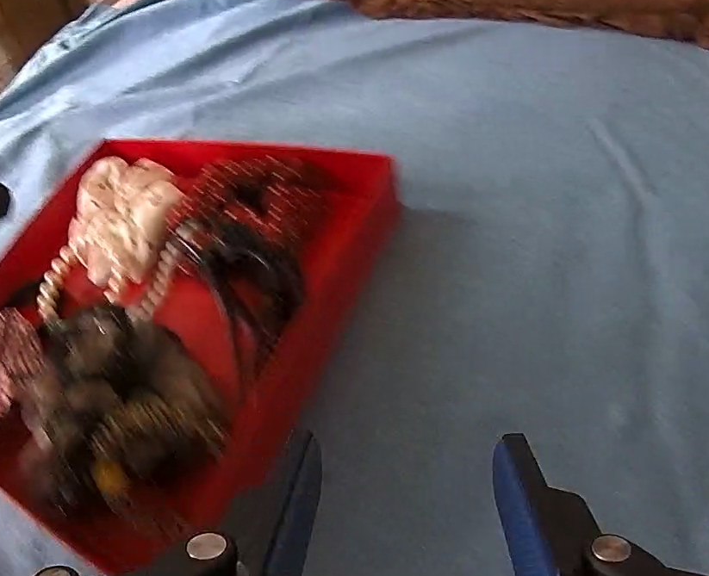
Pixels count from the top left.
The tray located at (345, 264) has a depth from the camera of 23.9 cm.
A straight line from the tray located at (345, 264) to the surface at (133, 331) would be 10.0 cm long.
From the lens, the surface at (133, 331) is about 21.9 cm away.
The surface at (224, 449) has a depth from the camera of 19.0 cm.
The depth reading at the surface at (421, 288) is 25.5 cm.
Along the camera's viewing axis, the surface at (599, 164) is 28.4 cm out.
